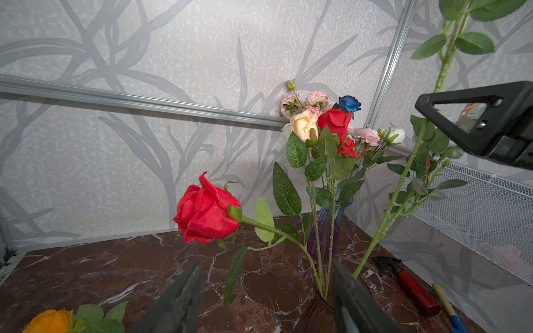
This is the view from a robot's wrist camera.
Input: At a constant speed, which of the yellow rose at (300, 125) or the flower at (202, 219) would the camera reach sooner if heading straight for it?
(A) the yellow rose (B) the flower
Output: B
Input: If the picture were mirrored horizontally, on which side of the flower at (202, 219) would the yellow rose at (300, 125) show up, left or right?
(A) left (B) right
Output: A
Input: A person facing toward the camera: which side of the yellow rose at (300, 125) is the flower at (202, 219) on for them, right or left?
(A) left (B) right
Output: B
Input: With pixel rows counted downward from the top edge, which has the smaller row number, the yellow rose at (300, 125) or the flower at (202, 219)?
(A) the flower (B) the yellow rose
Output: B
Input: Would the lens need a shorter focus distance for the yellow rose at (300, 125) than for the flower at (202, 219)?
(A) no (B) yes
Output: A
